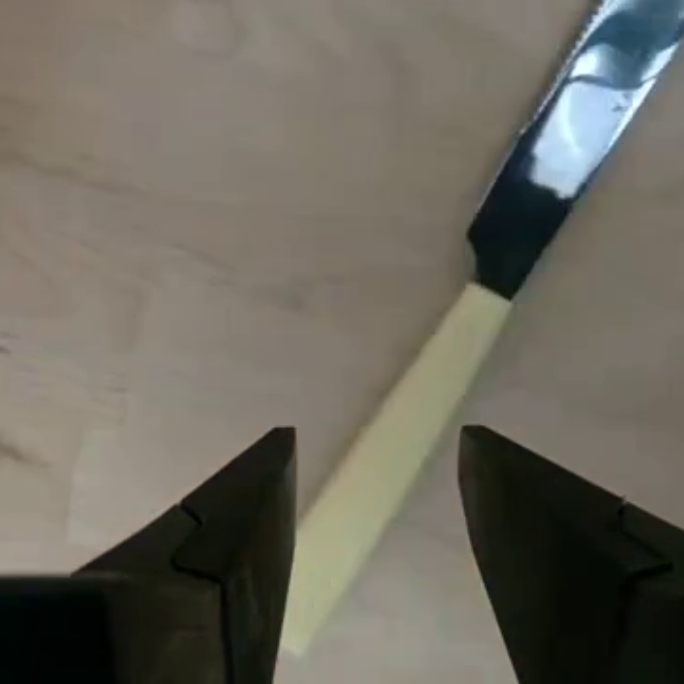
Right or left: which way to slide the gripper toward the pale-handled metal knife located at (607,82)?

I'd say right.

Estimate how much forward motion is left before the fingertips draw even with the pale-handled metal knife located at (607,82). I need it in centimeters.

Approximately 2.7 centimeters.

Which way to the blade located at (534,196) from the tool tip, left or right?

That's right.

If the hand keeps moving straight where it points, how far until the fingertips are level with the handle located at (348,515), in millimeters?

About 42 millimeters.

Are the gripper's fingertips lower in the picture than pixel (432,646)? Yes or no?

No.

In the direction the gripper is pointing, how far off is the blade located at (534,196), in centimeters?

3.0 centimeters.

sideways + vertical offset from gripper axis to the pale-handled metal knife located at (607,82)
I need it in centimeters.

The gripper should go 4.3 centimeters to the right and 6.2 centimeters up.

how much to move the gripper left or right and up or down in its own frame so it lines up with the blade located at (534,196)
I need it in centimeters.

To line the gripper up with the blade located at (534,196) in its own frame, it should move 3.3 centimeters to the right and 4.1 centimeters up.

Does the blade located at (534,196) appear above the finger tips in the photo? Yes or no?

Yes.

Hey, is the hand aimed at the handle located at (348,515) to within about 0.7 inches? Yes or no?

No

